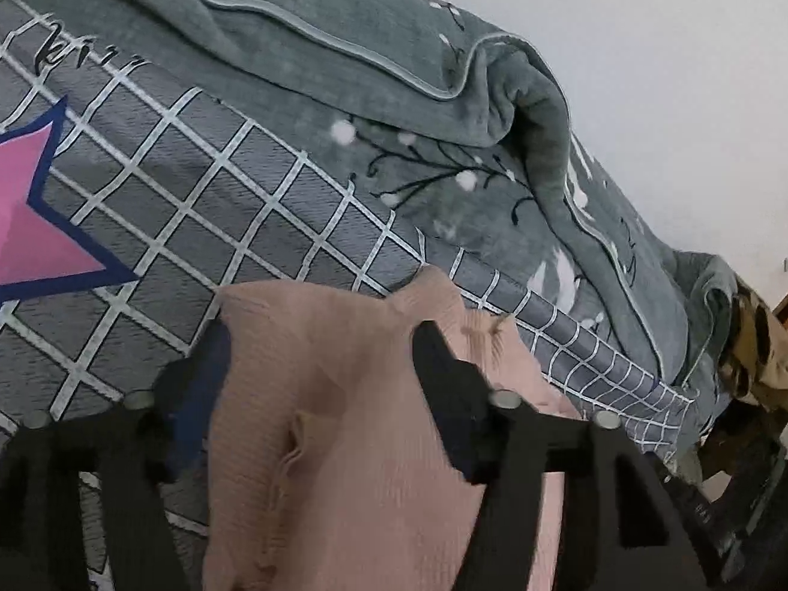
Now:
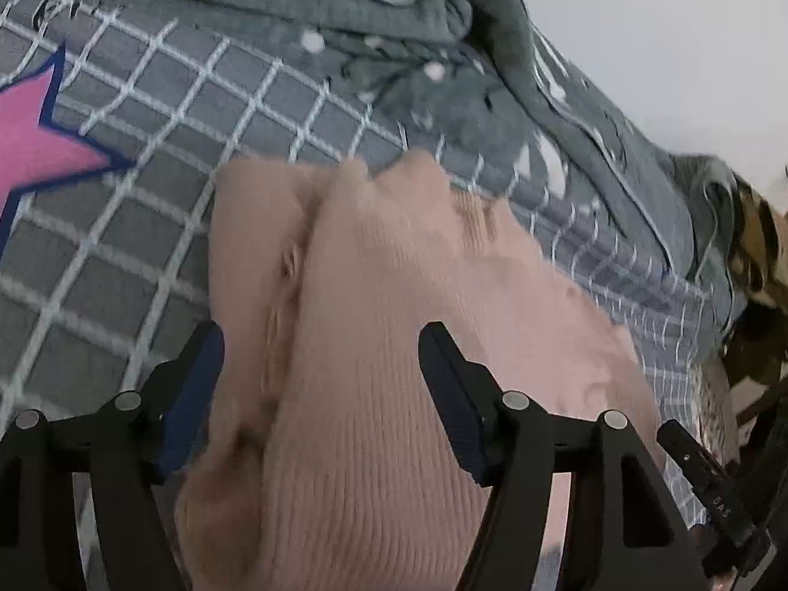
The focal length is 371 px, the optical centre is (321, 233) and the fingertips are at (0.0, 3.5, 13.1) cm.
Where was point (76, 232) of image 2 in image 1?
[64, 353]
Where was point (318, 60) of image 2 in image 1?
[346, 154]
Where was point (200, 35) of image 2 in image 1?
[221, 111]
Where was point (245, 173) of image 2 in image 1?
[254, 292]
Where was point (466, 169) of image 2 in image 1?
[480, 284]
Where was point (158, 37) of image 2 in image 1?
[173, 109]
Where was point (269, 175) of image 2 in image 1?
[280, 295]
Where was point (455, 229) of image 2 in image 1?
[461, 351]
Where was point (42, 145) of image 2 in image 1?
[30, 230]
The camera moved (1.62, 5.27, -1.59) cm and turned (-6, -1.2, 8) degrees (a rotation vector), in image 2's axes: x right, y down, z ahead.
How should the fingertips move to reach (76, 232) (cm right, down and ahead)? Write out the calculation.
Same point in image 1: (64, 353)
Lens distortion: too large to triangulate
Estimated depth ≈ 14.6 cm
Right of the camera ≈ -11.5 cm
Down from the camera ≈ -0.1 cm
Offset = (right, down, depth) - fingertips = (-11.5, -0.1, 14.6) - (0.0, 3.5, 13.1) = (-11.5, -3.6, 1.5) cm
Between the fingers? no
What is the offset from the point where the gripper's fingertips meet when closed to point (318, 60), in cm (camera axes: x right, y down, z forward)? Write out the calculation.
Same point in image 1: (346, 154)
Lens distortion: too large to triangulate
Estimated depth ≈ 28.6 cm
Right of the camera ≈ -0.2 cm
Down from the camera ≈ -14.5 cm
Offset = (right, down, depth) - fingertips = (-0.2, -14.5, 28.6) - (0.0, 3.5, 13.1) = (-0.2, -18.0, 15.5) cm
Between the fingers? no
